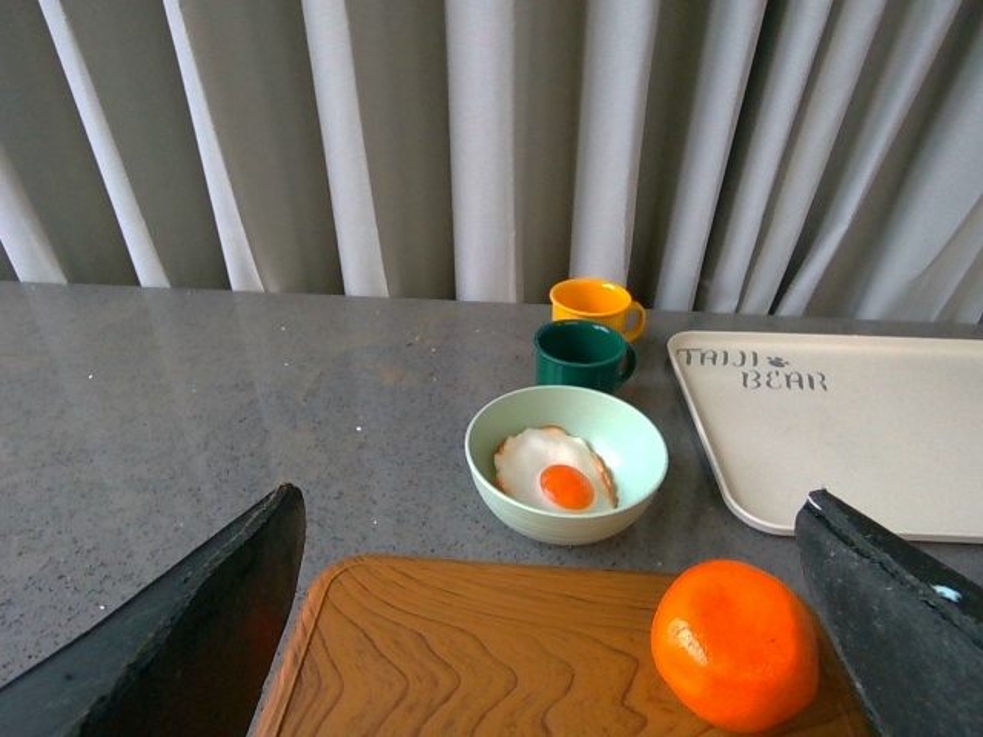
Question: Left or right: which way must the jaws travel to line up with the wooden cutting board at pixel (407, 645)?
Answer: Easy: left.

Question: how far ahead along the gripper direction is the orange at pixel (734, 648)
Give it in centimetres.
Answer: About 9.2 centimetres, forward only.

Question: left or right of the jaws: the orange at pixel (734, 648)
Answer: For the orange at pixel (734, 648), it's right.

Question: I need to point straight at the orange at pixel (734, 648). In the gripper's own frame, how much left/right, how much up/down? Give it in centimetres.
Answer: The gripper should go 9.7 centimetres to the right and 16.4 centimetres down.

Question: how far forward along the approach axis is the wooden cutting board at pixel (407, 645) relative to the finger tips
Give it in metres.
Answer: Close to 0.128 metres.

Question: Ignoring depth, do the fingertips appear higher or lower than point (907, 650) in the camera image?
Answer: In the camera image, the fingertips appear higher than point (907, 650).

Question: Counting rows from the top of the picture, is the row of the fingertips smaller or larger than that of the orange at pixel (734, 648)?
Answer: The row number is smaller for the fingertips.

